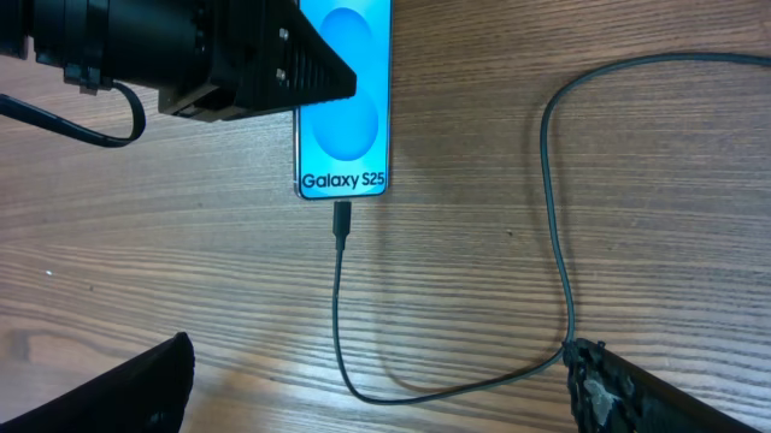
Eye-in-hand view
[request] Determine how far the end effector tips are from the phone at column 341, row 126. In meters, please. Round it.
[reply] 0.21 m
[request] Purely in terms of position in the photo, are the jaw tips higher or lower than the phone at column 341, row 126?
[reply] lower
